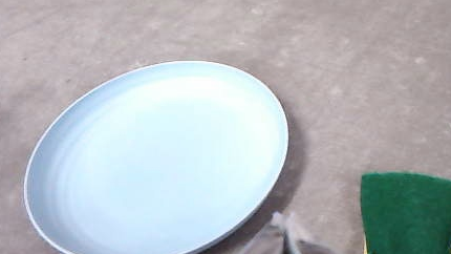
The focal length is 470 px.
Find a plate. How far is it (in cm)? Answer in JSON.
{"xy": [165, 157], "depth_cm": 38.3}
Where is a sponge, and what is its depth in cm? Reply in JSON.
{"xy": [414, 212], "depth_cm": 28.8}
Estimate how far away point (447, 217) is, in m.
0.29
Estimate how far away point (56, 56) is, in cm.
49.7
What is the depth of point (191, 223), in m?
0.34
